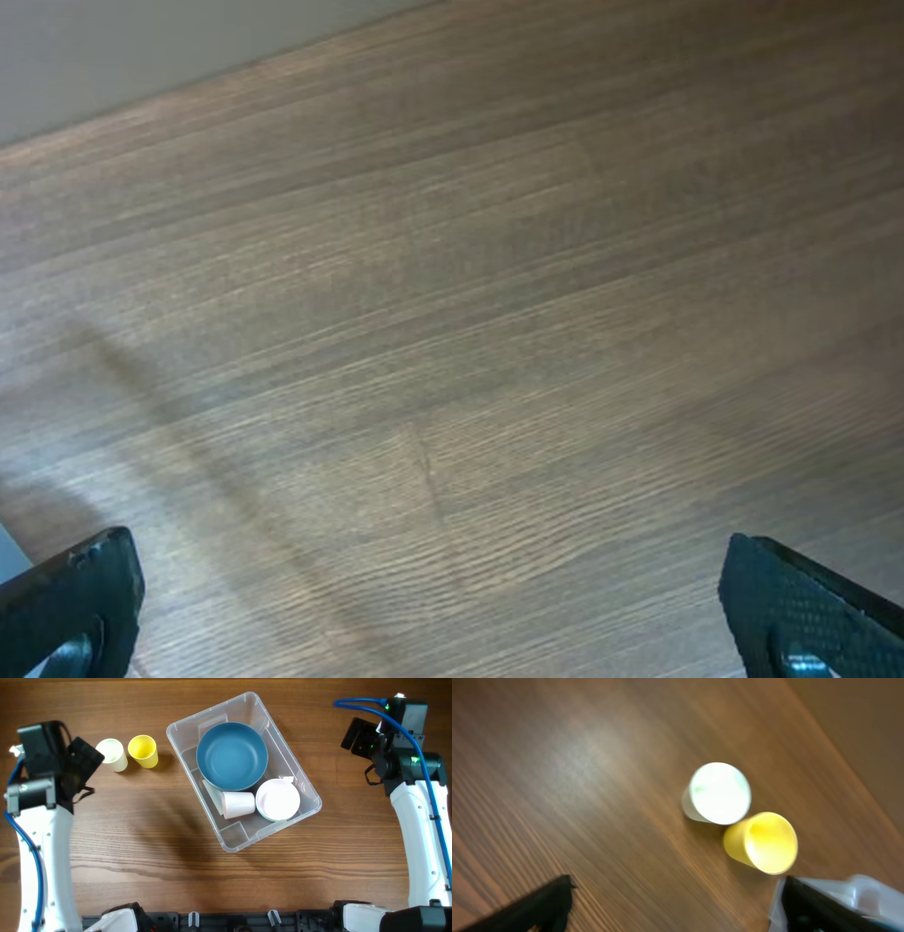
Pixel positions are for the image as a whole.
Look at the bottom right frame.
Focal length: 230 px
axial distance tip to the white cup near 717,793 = 21 centimeters
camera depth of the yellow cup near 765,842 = 34 centimeters
